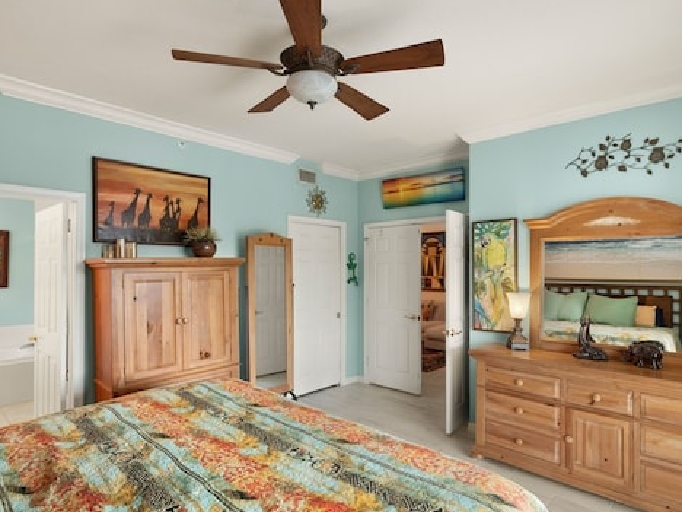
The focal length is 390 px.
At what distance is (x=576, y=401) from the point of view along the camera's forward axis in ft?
8.15

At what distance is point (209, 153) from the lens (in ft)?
12.0

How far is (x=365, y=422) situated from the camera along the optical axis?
145 inches

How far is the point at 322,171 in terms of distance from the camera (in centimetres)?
467

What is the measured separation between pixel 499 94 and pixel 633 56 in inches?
29.7

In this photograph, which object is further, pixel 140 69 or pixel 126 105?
pixel 126 105

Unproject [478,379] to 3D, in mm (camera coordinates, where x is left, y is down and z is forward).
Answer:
(-1068, 962, 2954)

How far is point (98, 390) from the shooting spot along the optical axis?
279 cm

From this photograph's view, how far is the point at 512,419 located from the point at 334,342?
241cm

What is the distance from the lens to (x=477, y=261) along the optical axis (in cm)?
342

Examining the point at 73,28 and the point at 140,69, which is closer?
the point at 73,28

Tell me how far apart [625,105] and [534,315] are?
1640mm

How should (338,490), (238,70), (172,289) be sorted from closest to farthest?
(338,490), (238,70), (172,289)

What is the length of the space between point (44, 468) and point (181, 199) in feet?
7.88

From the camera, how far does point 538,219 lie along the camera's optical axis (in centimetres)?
306

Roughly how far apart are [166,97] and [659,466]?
3.95 m

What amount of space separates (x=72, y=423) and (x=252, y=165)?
2.79m

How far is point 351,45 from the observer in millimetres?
2154

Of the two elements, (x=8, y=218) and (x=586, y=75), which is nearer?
(x=586, y=75)

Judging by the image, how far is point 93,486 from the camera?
1.28 meters

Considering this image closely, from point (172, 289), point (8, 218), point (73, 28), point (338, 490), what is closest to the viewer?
point (338, 490)

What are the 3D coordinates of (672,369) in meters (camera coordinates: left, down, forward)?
(-2.14, 0.74, 2.44)

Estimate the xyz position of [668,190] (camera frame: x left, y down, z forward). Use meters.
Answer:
(-2.22, -0.44, 2.61)
